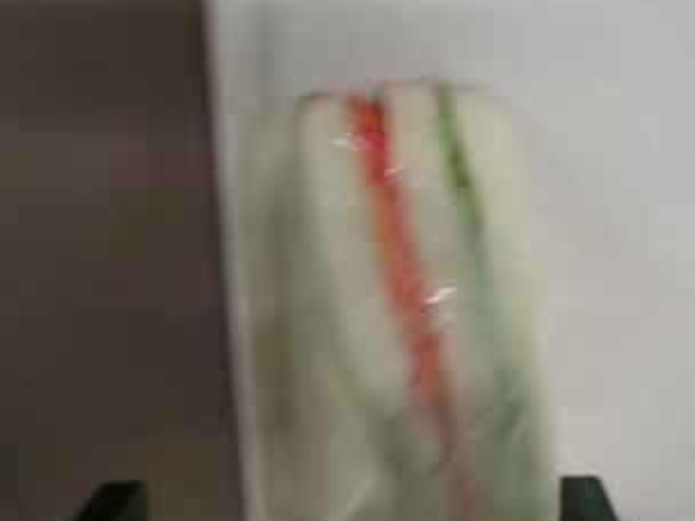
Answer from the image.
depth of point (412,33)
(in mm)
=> 226 millimeters.
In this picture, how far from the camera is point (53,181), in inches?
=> 9.8 inches.
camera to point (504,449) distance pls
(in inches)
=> 7.2 inches.
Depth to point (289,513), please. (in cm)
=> 27.4 centimeters.
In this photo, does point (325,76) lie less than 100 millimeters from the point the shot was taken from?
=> Nope.
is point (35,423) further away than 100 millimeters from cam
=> Yep.
